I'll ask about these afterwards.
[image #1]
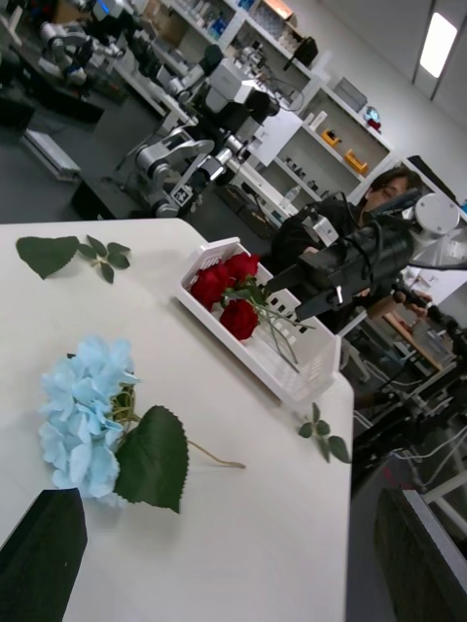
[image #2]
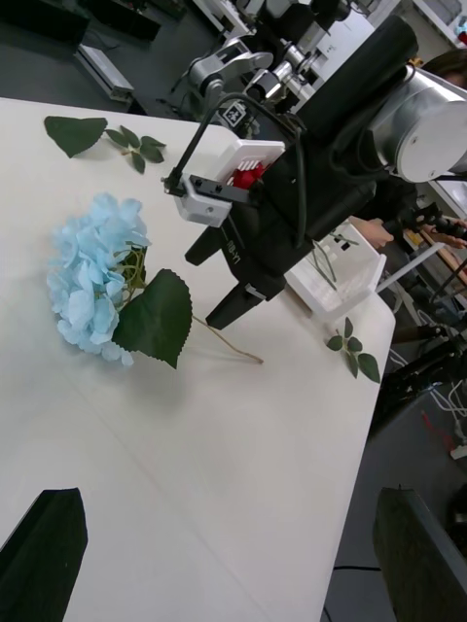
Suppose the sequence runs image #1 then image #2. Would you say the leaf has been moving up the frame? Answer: yes
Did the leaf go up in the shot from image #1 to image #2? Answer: yes
